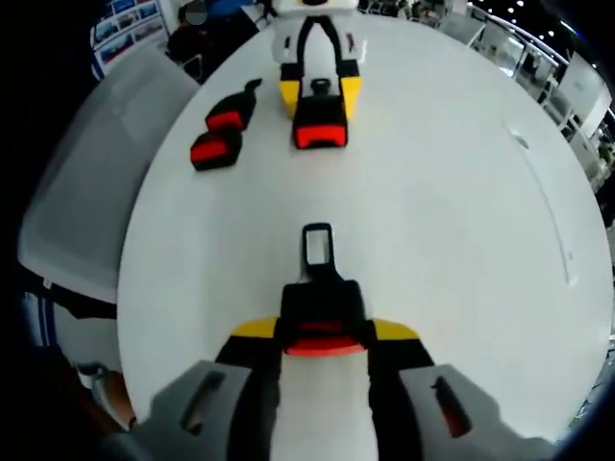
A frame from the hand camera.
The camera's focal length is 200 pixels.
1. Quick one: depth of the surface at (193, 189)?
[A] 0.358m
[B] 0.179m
[B] 0.179m
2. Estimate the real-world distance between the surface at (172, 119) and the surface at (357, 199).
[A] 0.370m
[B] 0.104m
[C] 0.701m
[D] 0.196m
[A] 0.370m
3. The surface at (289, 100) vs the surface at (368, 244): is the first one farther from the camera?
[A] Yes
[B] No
[A] Yes
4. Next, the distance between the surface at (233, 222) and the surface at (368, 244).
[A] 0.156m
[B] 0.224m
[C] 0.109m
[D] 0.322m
[C] 0.109m
